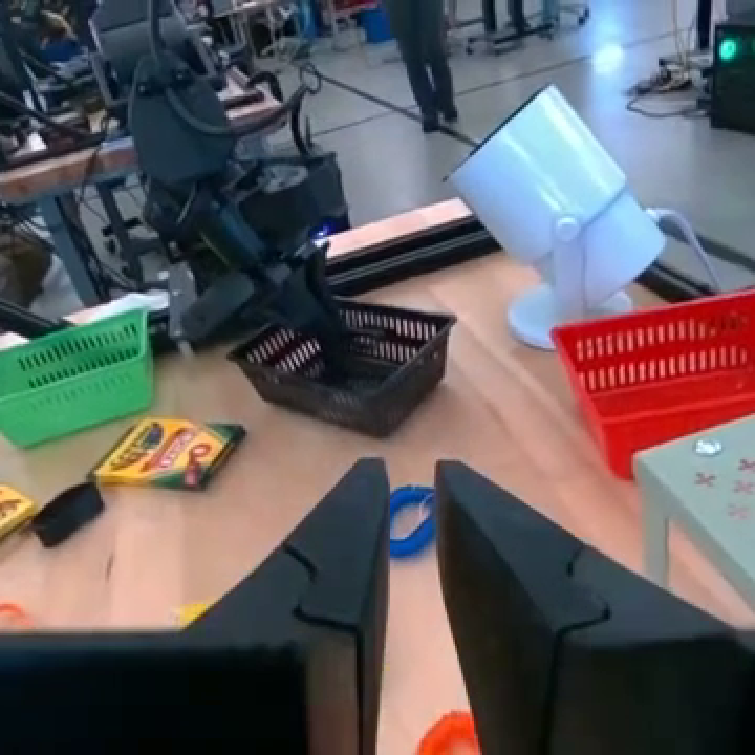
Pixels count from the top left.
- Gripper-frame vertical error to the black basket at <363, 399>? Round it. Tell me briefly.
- Move the gripper 13 centimetres down.
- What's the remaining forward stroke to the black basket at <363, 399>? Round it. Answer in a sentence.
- In the gripper's forward direction, the gap from the tips to the black basket at <363, 399> measures 34 centimetres.
